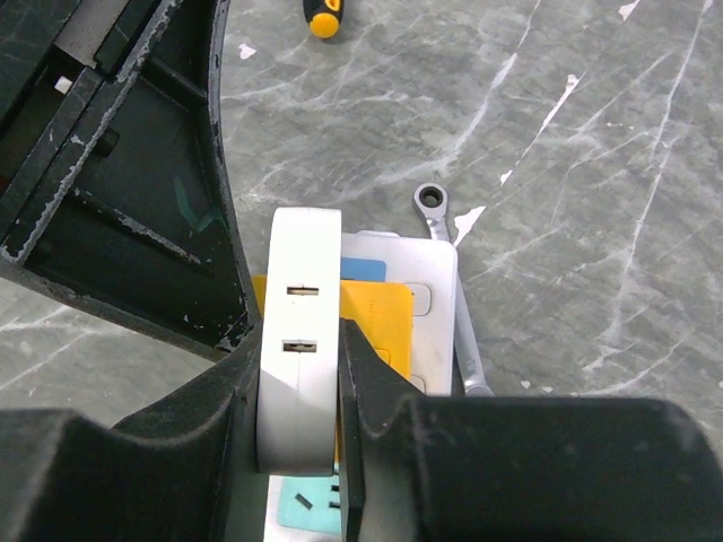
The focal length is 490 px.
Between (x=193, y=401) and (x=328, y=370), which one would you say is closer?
(x=193, y=401)

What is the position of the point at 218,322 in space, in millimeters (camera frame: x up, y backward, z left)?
(-16, -145, 43)

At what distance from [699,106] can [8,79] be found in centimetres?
35.8

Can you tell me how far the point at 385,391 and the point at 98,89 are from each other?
89 millimetres

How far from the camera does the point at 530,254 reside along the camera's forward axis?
0.273 m

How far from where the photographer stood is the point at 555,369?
0.253 m

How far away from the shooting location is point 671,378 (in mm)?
255

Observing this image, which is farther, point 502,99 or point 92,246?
point 502,99

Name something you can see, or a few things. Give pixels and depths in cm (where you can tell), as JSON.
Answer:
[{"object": "flat white plug", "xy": [298, 339], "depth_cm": 11.0}, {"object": "wrench", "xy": [467, 341], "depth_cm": 24.9}, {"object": "yellow-handled screwdriver", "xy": [324, 17]}]

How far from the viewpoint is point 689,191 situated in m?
0.291

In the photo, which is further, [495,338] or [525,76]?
[525,76]

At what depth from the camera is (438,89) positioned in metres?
0.306

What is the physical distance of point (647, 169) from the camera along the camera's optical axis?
0.294 metres

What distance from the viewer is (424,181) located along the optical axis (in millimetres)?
285

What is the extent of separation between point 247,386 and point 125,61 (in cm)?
7.9

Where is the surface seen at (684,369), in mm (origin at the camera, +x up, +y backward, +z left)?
(-50, -257, -162)

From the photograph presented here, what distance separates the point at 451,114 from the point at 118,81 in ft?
0.751

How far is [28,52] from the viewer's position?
9.2 cm
